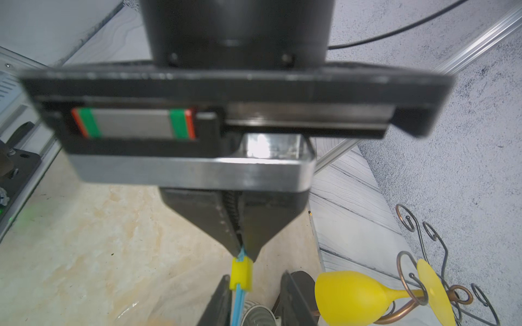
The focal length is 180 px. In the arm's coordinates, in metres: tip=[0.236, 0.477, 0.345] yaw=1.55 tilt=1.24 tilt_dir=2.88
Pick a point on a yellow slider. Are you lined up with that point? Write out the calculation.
Yellow slider: at (241, 273)
Going straight down, the gripper lands at: (146, 318)
Gap right in the picture ≈ -0.011 m (measured in the arm's xy plane; from this camera angle, the point appears right of the landing spot)
Gap up in the picture ≈ 0.001 m
Picture right, in the arm's axes = (cos(yaw), sin(yaw)) = (cos(1.55), sin(1.55)) = (0.021, 1.000)
Picture up, in the arm's axes = (-sin(yaw), cos(yaw)) = (-1.000, 0.021)
Move = gap right × picture right + gap up × picture up = -0.011 × (0.021, 1.000) + 0.001 × (-1.000, 0.021) = (-0.001, -0.011) m
Goal = tip + move = (0.236, 0.477) + (-0.001, -0.011) = (0.235, 0.466) m
Distance to move = √((-0.001)² + (-0.011)²) = 0.011 m
Lined up (within 0.02 m)? 0.011 < 0.02, so yes
